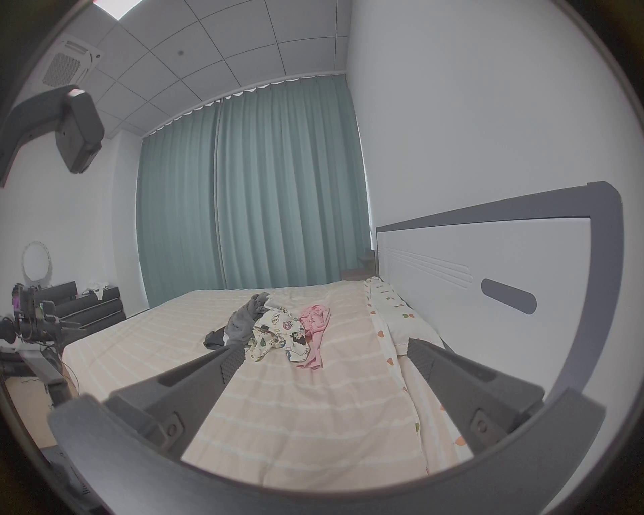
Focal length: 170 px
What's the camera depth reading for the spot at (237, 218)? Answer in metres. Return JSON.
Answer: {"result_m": 1.77}
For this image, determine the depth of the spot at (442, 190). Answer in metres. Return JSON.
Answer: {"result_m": 0.45}
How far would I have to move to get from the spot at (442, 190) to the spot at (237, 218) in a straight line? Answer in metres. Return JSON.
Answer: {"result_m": 1.87}
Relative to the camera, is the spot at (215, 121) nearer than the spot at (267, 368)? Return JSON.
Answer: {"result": false}
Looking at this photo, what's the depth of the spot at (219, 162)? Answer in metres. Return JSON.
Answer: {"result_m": 1.70}
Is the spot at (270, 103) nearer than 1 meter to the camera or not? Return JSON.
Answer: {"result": false}
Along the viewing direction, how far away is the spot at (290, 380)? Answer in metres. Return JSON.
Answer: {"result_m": 0.45}
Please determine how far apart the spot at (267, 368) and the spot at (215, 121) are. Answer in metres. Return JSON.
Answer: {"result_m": 2.67}
